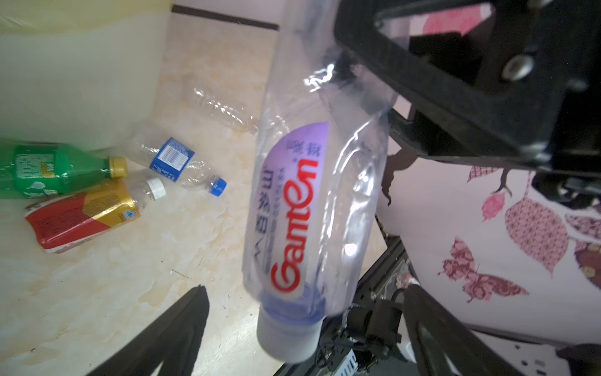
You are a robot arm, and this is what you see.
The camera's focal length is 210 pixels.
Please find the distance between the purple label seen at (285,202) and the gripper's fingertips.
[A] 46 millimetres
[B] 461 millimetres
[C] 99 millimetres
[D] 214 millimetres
A
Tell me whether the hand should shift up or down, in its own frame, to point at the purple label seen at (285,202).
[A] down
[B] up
B
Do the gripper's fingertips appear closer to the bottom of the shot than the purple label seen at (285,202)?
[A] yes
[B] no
A
